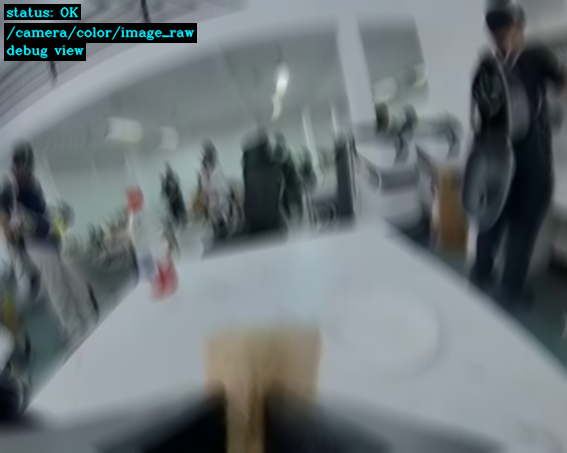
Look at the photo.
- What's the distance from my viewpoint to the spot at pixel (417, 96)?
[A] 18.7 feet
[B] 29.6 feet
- A
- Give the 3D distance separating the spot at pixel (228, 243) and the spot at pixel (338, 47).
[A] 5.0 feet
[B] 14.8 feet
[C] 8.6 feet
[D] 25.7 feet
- C
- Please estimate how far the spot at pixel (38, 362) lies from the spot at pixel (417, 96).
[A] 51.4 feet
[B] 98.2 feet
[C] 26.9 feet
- C
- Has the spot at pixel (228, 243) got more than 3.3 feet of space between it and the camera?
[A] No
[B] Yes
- B
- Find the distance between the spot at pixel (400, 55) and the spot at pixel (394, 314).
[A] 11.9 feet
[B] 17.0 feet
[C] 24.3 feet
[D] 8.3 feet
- B
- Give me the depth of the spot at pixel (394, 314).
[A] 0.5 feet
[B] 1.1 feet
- B
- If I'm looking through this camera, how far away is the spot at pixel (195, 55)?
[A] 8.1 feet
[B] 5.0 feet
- A
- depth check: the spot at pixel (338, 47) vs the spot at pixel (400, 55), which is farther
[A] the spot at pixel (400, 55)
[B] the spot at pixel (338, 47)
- A
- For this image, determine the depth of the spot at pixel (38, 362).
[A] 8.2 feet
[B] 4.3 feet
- B
